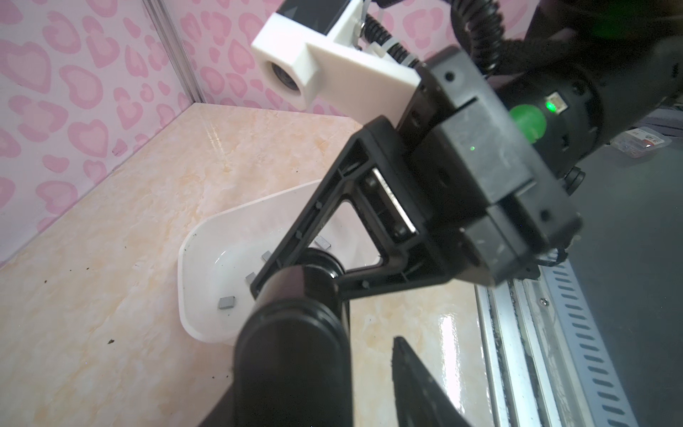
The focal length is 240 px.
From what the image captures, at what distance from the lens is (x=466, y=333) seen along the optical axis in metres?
0.290

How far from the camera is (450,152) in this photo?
0.070 m

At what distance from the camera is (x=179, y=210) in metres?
0.434

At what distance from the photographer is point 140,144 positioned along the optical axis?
1.958 ft

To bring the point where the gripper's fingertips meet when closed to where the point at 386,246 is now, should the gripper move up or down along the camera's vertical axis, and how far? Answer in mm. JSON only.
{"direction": "up", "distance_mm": 37}

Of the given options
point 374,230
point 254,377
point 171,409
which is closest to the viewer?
point 254,377

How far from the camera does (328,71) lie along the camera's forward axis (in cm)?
11.6

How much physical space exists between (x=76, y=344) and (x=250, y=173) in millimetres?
337

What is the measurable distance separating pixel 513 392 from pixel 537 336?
0.073m

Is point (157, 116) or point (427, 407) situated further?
point (157, 116)

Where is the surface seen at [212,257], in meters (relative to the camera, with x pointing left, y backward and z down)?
(0.174, -0.347, 0.060)

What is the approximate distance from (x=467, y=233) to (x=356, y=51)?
0.085 meters

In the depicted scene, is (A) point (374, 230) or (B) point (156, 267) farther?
(B) point (156, 267)

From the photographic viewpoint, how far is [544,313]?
0.297 metres

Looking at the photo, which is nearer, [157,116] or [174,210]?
[174,210]

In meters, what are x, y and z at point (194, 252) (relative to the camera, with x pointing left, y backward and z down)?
(0.182, -0.315, 0.048)

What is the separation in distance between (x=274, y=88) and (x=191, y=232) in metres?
0.252

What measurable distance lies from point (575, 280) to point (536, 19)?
35.8cm

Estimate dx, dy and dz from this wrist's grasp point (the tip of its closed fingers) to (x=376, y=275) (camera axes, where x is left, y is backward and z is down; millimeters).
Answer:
(-18, -1, -27)

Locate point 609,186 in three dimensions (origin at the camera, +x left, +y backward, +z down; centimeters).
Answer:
(-48.6, -41.7, -4.4)

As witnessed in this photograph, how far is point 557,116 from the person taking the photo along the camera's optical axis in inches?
3.67

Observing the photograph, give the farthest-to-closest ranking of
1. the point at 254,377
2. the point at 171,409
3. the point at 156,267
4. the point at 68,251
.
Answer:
the point at 68,251, the point at 156,267, the point at 171,409, the point at 254,377

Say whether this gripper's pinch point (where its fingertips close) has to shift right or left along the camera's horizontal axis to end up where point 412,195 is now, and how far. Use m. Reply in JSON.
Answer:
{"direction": "right", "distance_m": 0.031}

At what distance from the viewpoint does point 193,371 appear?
275mm

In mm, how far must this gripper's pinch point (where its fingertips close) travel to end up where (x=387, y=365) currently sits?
220

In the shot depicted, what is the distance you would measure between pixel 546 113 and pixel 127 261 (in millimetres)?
501

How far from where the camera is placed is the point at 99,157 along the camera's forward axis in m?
0.514
